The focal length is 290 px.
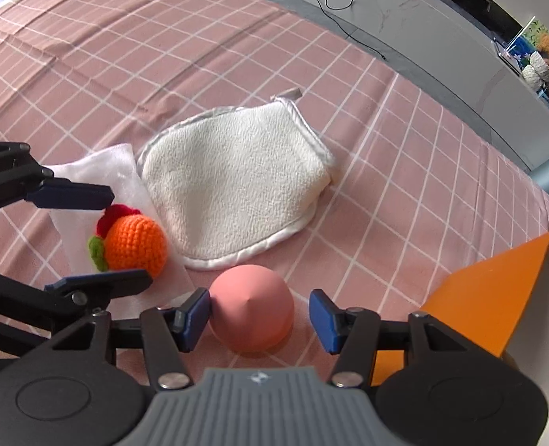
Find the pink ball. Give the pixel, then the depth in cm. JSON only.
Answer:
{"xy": [252, 315], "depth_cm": 13.8}

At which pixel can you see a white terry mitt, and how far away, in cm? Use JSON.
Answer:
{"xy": [235, 188], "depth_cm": 21.6}

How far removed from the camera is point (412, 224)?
0.248 m

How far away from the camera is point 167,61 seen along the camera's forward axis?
26.4 centimetres

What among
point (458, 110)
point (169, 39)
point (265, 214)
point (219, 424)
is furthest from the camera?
point (458, 110)

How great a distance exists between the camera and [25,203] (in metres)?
0.180

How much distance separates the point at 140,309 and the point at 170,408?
0.474 ft

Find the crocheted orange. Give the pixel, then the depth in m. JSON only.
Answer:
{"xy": [134, 241], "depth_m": 0.153}

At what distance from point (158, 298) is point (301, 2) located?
1438 millimetres

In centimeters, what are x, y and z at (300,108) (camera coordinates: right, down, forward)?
(2.6, -11.0, 27.1)

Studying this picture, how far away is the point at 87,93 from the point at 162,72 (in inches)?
3.19

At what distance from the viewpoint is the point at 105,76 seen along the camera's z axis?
243 mm

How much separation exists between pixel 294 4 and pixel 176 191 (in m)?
1.333

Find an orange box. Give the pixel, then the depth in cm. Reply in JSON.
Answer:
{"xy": [503, 283], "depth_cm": 13.9}

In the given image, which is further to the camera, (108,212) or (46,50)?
(46,50)

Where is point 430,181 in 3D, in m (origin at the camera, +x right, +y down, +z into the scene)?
(0.161, -0.042, 0.274)

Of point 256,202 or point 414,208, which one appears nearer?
point 256,202

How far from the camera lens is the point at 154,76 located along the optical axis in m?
0.253

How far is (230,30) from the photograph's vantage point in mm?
302

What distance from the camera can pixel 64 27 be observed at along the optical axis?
0.867ft

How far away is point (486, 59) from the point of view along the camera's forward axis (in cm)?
85.3
